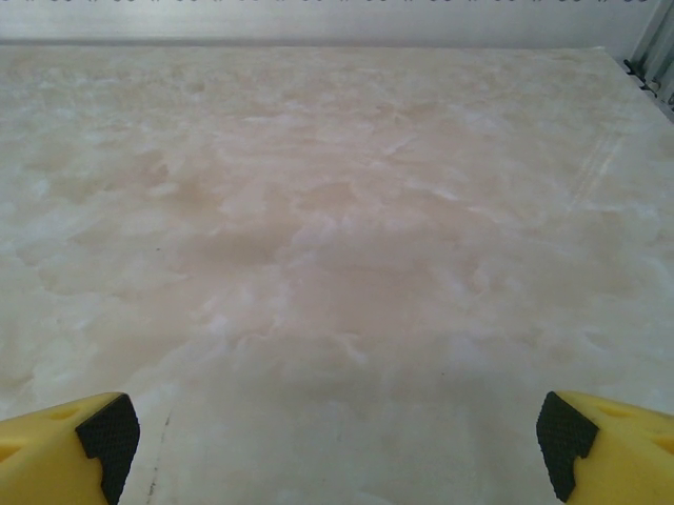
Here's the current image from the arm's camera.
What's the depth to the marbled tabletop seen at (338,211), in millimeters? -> Close to 245 mm.
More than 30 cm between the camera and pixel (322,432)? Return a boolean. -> false
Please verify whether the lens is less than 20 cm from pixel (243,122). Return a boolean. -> false
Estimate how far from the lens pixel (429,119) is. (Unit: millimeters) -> Somewhere near 311 mm.
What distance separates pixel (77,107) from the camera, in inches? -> Roughly 12.8 in.
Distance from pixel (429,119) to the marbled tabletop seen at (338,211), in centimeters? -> Approximately 12.2 cm.
